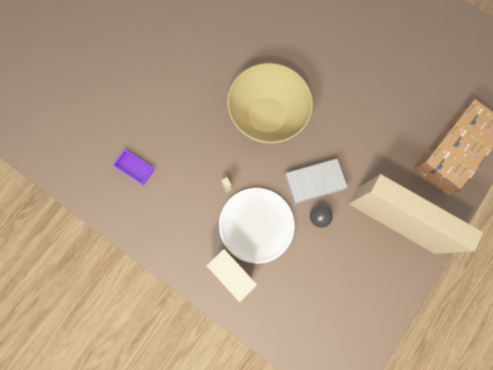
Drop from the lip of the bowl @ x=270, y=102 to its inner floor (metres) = 0.060
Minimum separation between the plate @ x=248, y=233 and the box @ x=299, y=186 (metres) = 0.012
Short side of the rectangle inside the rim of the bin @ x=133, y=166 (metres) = 0.033
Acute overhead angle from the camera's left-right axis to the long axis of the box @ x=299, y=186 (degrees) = 16
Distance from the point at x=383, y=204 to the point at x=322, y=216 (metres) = 0.107
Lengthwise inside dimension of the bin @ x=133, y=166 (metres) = 0.063
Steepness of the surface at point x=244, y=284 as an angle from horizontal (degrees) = 0
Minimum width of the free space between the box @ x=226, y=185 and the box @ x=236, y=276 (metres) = 0.114
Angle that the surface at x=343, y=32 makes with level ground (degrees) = 0
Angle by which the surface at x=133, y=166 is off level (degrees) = 0
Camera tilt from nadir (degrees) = 12
